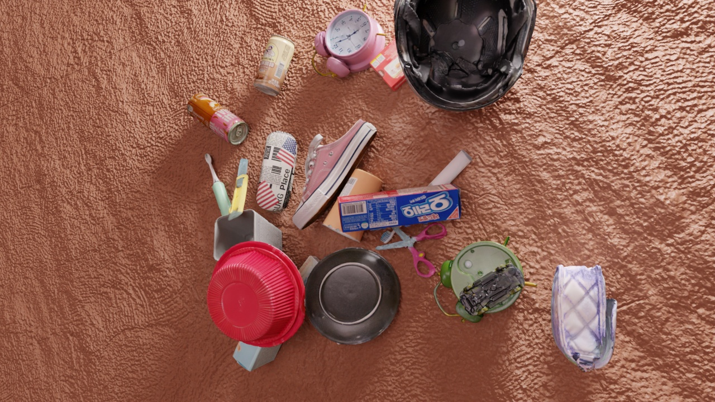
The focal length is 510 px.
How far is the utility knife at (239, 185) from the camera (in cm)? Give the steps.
Edges: (246, 159), (234, 218)
Real size across the view ~ 12.2 cm
Size in the image = sqrt((246 - 234)**2 + (218 - 159)**2) = 60 px
Depth = focal length * real size / size in the image = 510 * 12.2 / 60 = 103.7 cm
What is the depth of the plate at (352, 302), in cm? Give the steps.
Edges: (352, 247), (352, 344)
Real size across the view ~ 17.5 cm
Size in the image = 344 - 247 = 97 px
Depth = focal length * real size / size in the image = 510 * 17.5 / 97 = 92.0 cm
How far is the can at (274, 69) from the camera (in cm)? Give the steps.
Edges: (283, 37), (264, 93)
Real size across the view ~ 12.6 cm
Size in the image = sqrt((283 - 264)**2 + (93 - 37)**2) = 59 px
Depth = focal length * real size / size in the image = 510 * 12.6 / 59 = 108.9 cm
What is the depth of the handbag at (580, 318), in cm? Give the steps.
Edges: (585, 266), (585, 371)
Real size across the view ~ 14.9 cm
Size in the image = 371 - 266 = 105 px
Depth = focal length * real size / size in the image = 510 * 14.9 / 105 = 72.4 cm
